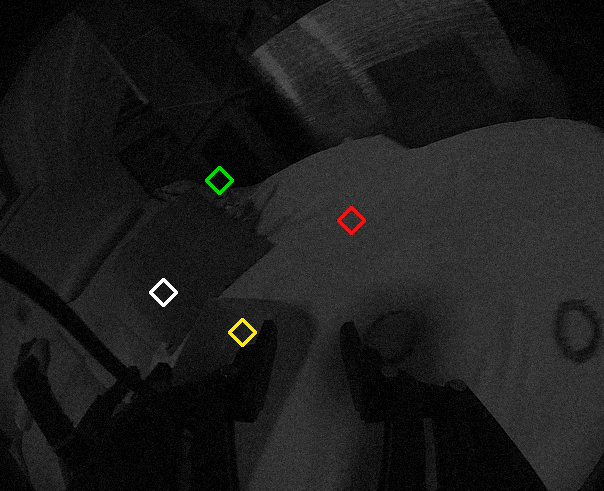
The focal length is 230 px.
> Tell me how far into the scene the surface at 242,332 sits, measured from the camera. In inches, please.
around 14.0 inches
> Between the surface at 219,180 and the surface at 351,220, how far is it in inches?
around 33.8 inches
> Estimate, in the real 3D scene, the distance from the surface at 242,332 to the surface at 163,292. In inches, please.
around 11.1 inches
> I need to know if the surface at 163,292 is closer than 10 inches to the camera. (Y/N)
N
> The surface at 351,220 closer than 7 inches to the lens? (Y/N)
N
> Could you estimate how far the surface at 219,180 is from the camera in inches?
around 40.6 inches
